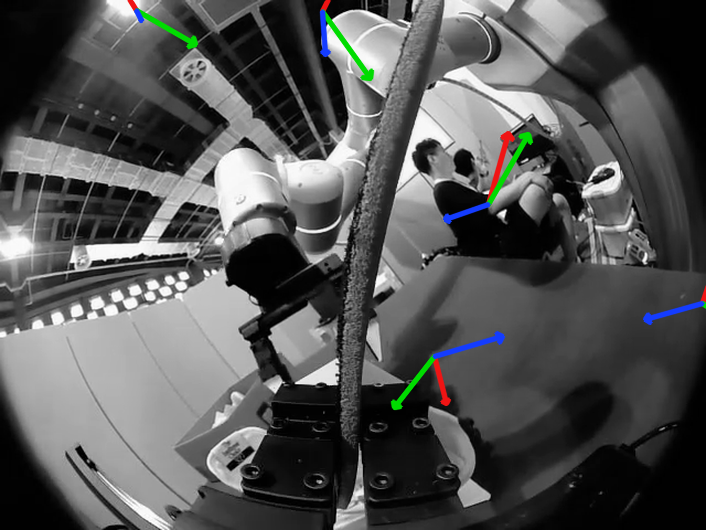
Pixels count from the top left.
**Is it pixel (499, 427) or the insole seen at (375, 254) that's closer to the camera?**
Pretty sure it's the insole seen at (375, 254).

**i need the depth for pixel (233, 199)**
That's 0.26 m.

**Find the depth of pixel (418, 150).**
Looks like 1.24 m.

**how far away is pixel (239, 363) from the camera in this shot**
Roughly 2.17 m from the viewpoint.

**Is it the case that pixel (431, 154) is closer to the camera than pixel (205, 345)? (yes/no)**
Yes

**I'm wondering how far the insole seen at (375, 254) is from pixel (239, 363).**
Best guess: 2.63 m.

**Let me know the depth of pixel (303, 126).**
5.58 m or so.

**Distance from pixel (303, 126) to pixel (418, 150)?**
Around 5.73 m.

